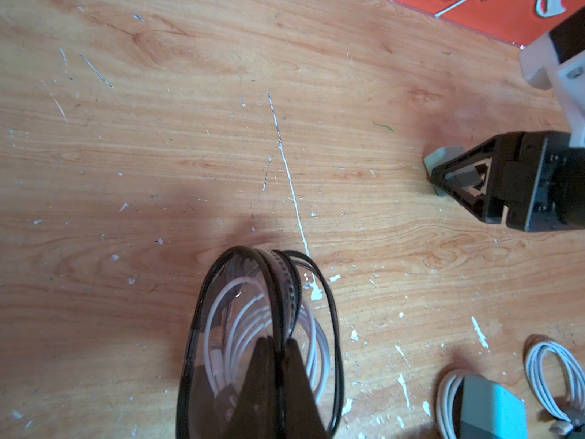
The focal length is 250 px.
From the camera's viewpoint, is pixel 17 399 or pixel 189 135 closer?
pixel 17 399

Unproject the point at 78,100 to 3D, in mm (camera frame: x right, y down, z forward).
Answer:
(-155, -81, 169)

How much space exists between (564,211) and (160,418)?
0.952 feet

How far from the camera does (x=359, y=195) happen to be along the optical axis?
236mm

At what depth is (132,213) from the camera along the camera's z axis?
0.534ft

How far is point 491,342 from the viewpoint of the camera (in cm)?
24.5

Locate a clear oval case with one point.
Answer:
(231,304)

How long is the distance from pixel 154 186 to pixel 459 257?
28.9cm

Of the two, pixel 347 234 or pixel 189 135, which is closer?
pixel 189 135

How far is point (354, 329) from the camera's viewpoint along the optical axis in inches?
7.81

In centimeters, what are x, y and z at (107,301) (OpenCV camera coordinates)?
(-11.2, 4.7, 14.5)

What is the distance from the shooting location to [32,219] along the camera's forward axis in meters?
0.142

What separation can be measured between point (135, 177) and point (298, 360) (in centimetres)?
16.0

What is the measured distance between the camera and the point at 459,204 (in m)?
0.283

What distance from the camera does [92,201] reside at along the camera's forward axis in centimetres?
15.6

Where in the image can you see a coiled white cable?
(311, 341)

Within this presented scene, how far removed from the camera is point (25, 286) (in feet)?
0.437

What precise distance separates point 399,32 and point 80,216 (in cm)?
41.8

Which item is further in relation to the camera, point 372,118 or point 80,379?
point 372,118
